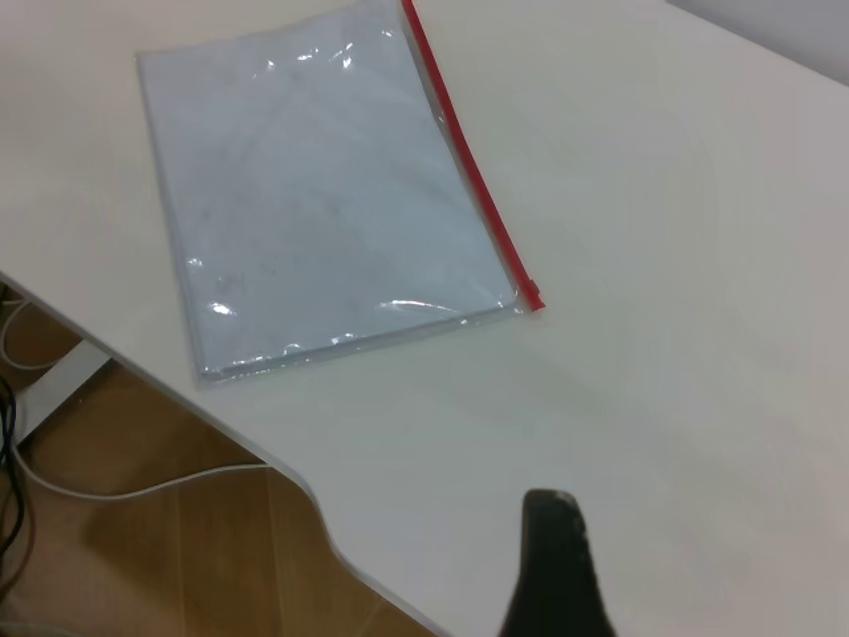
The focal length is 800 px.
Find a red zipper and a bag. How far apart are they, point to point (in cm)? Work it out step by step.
Red zipper: at (479, 186), depth ≈ 61.9 cm
Bag: at (320, 199), depth ≈ 60.2 cm
Gap across the image ≈ 12.1 cm
Depth gap = 61.9 - 60.2 = 1.7 cm
Straight-line distance = √(gap across the image² + depth gap²) = √(12.1² + 1.7²) = 12.2 cm
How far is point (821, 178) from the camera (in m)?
0.65
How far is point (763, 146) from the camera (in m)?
0.67
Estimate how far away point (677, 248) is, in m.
0.60
